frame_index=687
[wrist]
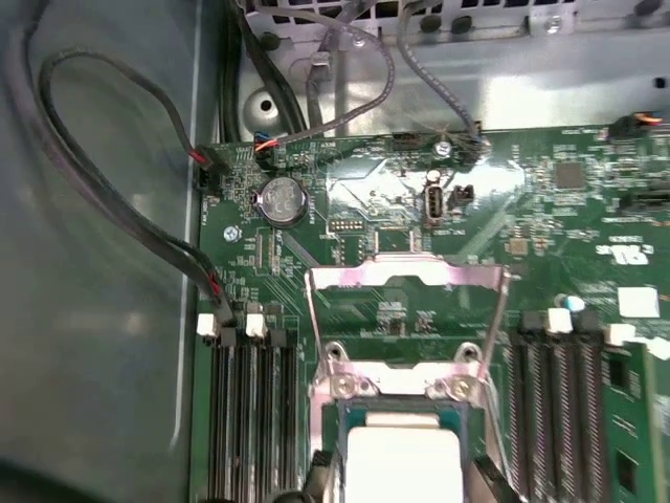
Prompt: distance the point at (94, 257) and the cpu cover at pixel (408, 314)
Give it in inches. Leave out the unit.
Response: 4.6

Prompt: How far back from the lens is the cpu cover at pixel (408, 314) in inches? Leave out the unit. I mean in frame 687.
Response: 6.8

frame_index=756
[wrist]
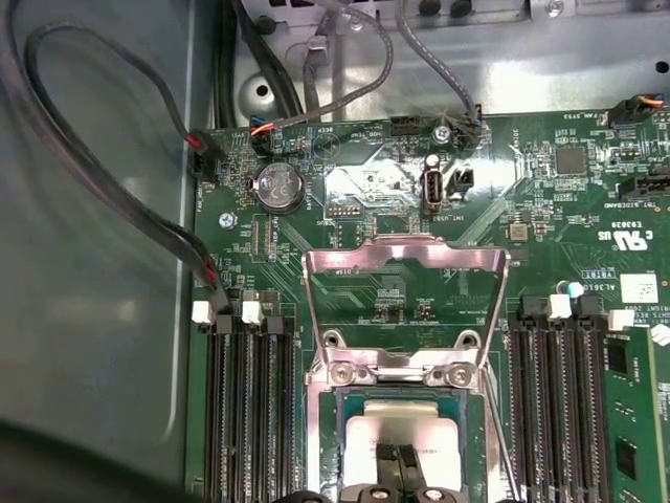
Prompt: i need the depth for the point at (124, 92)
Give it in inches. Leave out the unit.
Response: 5.6

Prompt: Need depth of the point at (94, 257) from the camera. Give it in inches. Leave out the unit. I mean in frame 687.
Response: 4.9

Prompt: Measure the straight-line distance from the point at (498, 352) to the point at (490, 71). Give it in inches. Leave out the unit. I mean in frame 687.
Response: 5.2

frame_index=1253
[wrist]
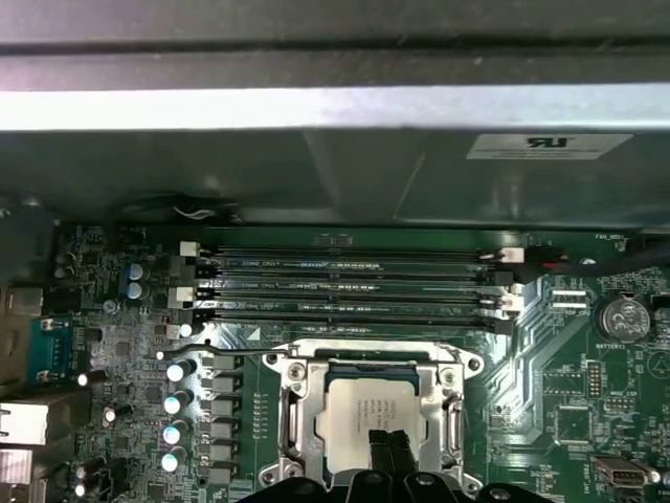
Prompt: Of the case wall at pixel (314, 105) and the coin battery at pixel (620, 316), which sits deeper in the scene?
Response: coin battery

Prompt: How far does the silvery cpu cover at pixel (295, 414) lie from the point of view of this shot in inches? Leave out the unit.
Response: 7.4

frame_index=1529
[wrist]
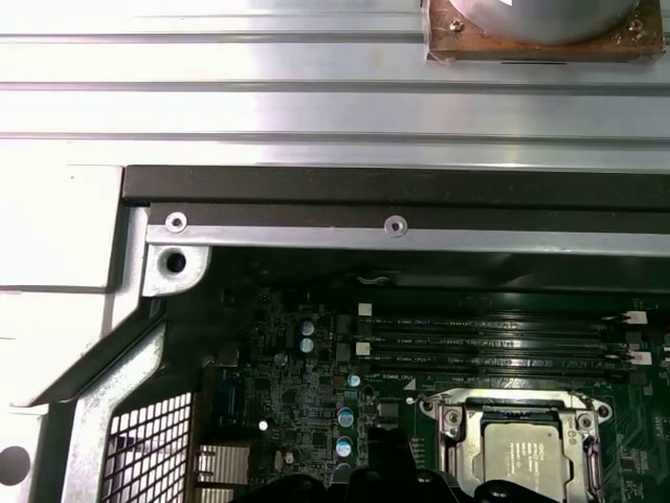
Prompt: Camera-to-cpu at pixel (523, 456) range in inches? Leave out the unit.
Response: 8.3

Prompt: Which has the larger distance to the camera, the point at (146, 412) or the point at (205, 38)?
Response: point at (205, 38)

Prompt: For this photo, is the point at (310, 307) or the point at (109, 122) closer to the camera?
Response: point at (310, 307)

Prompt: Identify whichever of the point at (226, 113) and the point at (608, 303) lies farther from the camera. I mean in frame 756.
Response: point at (226, 113)

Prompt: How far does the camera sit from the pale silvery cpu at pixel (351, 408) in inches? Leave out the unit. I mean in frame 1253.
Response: 7.3

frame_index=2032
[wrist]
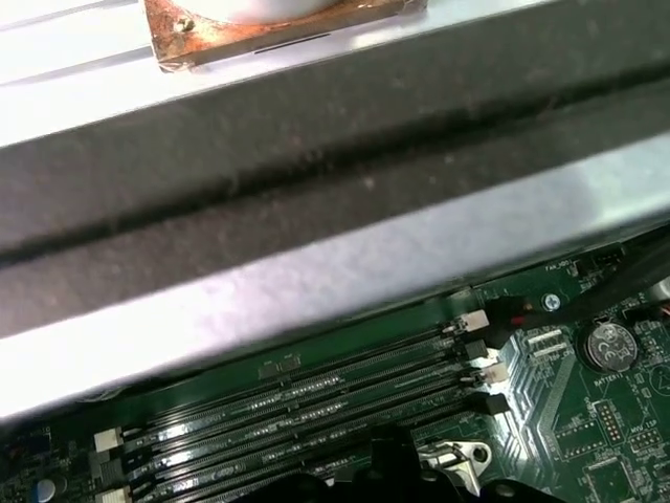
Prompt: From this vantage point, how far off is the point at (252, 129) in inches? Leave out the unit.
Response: 1.2

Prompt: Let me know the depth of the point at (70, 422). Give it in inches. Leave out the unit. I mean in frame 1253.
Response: 7.4

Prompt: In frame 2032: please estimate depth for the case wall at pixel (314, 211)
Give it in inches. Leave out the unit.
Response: 1.2

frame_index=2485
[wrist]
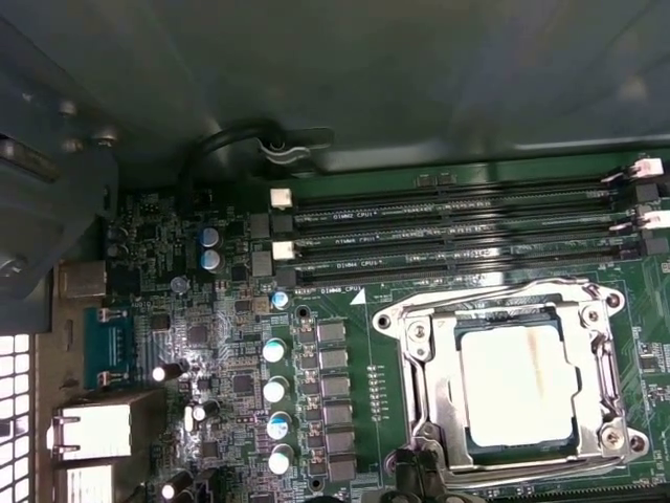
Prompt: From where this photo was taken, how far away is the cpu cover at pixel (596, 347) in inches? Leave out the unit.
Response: 6.3

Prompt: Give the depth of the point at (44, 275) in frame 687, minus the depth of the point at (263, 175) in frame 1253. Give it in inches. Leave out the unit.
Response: -1.1

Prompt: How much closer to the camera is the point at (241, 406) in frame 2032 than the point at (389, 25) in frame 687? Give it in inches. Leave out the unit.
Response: 1.4

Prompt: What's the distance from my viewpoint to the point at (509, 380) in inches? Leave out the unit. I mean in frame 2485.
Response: 6.2

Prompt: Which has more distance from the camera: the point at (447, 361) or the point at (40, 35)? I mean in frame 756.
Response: point at (447, 361)

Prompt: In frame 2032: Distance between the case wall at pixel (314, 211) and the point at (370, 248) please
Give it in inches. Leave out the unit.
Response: 0.2

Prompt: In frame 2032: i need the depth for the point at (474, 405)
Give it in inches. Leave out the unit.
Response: 6.4

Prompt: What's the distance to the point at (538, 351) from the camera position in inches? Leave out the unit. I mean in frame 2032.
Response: 6.8

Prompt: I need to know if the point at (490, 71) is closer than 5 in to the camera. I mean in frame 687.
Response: no

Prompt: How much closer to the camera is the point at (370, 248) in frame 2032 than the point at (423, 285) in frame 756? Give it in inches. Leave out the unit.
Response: 5.6

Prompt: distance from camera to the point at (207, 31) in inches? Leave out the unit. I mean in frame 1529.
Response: 11.8

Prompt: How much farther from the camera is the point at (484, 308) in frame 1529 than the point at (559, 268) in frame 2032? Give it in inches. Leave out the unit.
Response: 2.0

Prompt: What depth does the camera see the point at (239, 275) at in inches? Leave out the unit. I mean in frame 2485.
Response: 6.7

